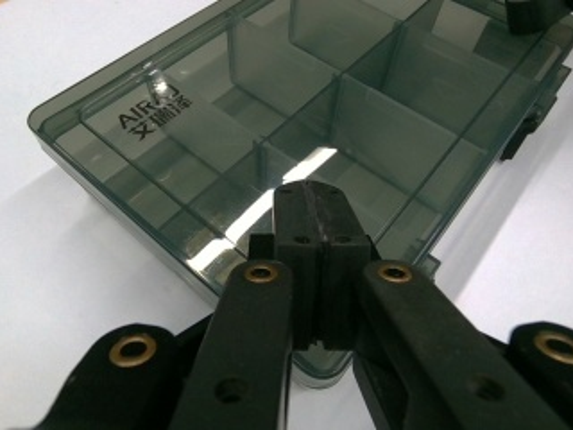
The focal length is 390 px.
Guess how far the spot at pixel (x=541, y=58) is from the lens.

6.9 in

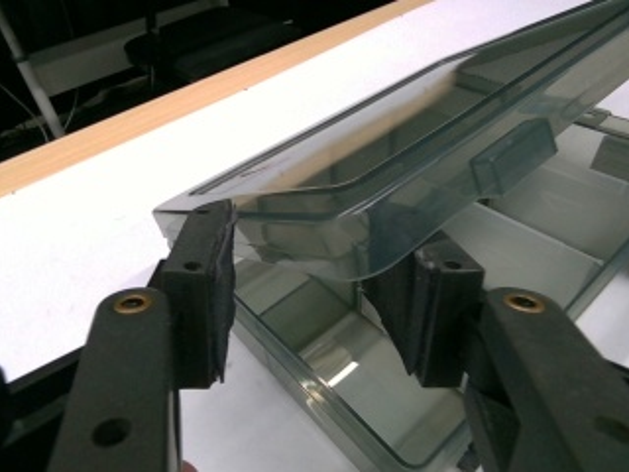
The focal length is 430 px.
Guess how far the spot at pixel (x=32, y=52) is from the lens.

50.5 in

